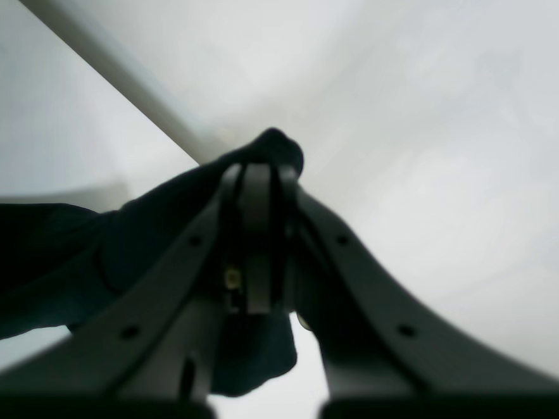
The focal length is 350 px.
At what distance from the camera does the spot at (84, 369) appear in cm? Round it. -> 5 centimeters.
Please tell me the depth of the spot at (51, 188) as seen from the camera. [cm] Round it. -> 50 centimeters.
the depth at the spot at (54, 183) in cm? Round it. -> 50 centimeters.
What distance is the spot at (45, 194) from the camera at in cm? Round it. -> 50 centimeters.
